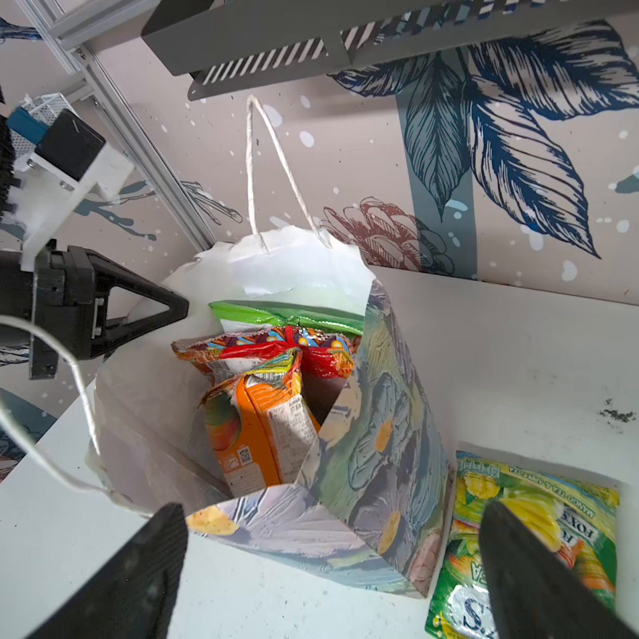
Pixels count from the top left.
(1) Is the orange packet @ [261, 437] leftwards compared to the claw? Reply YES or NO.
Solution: YES.
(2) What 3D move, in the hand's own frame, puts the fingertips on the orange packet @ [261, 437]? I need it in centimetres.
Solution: Left by 5.6 centimetres / down by 11.2 centimetres / forward by 14.3 centimetres.
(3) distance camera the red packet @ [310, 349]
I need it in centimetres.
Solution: 27.0 centimetres.
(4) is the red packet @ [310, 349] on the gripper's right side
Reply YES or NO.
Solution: NO.
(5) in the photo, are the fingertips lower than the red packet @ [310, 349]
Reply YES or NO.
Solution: YES.
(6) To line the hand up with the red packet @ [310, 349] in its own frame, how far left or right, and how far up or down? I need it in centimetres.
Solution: Left by 1.8 centimetres / down by 5.4 centimetres.
